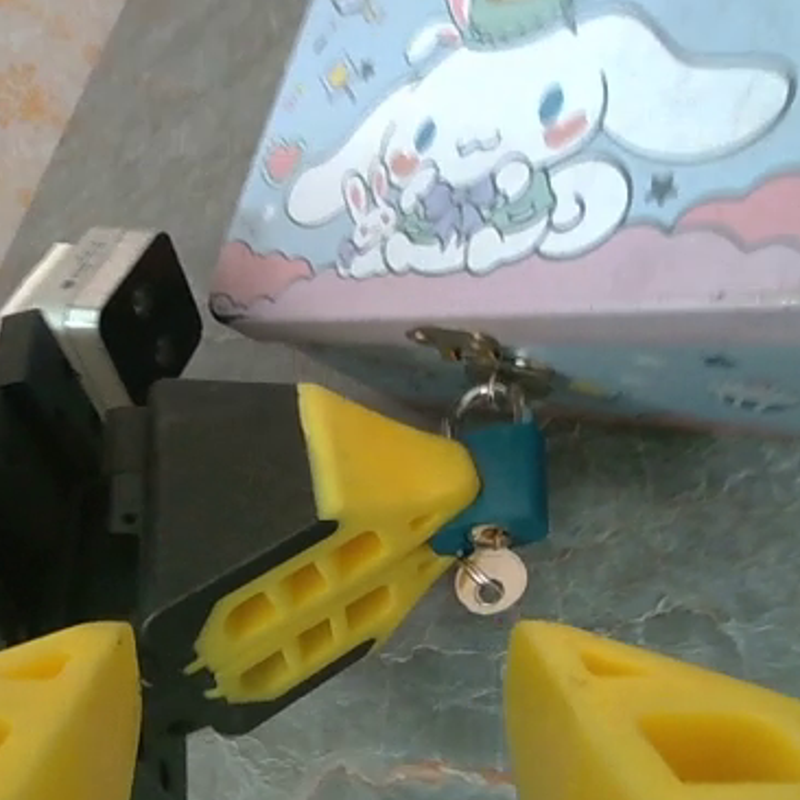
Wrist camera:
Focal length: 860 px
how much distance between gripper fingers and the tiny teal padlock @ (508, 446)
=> approx. 0.10 metres
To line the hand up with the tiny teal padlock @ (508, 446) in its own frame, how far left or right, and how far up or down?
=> right: 0.04 metres and down: 0.03 metres
